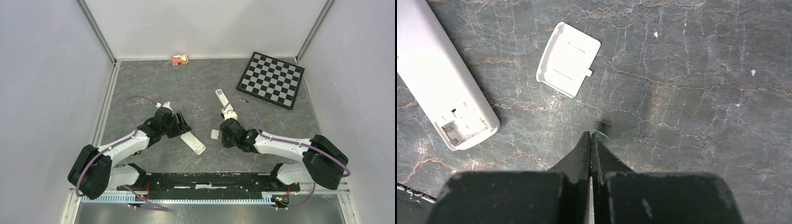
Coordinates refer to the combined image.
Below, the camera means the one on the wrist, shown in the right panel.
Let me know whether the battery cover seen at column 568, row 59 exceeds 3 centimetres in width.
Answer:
Yep
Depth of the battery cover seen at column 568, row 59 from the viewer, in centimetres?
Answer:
15.6
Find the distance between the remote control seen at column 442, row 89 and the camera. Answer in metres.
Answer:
0.167
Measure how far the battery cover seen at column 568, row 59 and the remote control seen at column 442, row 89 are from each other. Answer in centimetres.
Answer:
11.0
